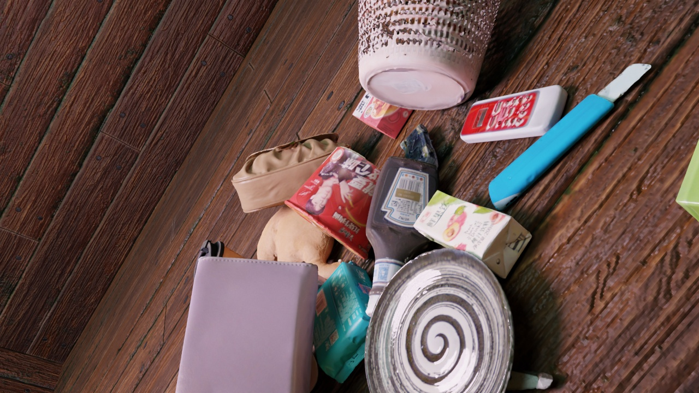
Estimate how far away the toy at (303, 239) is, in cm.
81.2
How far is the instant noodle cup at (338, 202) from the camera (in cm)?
68.8
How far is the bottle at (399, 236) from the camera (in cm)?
59.0
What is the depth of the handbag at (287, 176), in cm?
84.4
